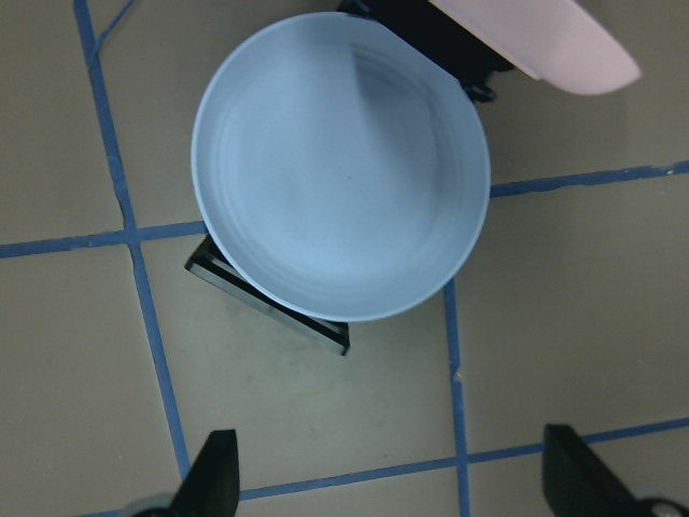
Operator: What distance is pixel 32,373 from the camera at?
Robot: 39.4 centimeters
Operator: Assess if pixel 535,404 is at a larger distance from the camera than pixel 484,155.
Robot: Yes
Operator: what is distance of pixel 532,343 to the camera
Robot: 43.6 centimeters
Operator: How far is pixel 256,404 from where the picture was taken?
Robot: 42.2 centimeters
